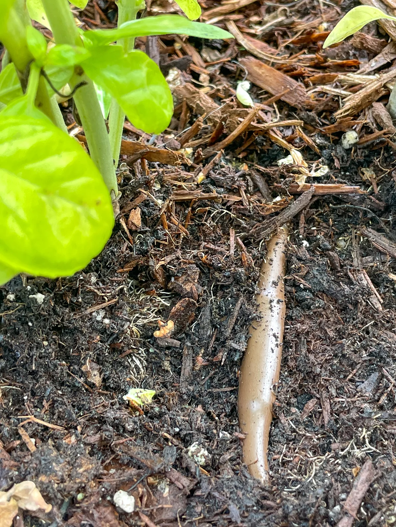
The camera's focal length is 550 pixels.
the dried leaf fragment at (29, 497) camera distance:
13.5cm
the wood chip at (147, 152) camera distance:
18.8cm
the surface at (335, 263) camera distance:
18.5cm
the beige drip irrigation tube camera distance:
16.9cm
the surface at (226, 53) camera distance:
22.6cm
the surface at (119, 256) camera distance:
17.2cm
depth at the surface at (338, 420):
16.2cm
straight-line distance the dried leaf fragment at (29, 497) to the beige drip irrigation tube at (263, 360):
7.6cm
